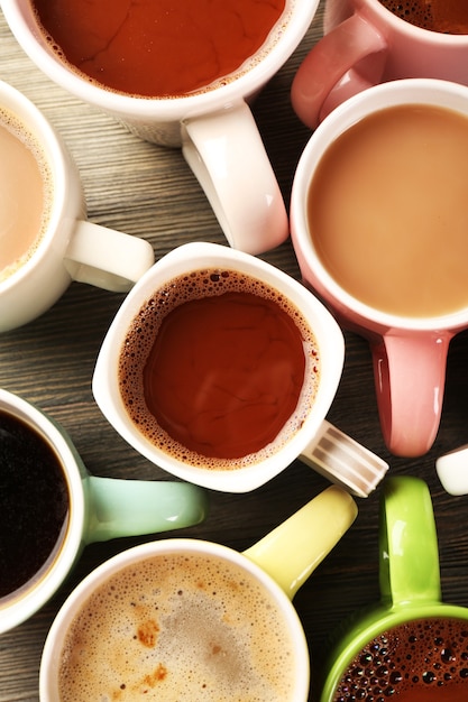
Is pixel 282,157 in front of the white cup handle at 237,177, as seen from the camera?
no
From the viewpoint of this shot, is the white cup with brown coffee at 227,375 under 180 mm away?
no
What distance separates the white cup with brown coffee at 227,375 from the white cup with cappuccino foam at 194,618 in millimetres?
82 mm
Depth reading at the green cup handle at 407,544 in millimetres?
409 mm
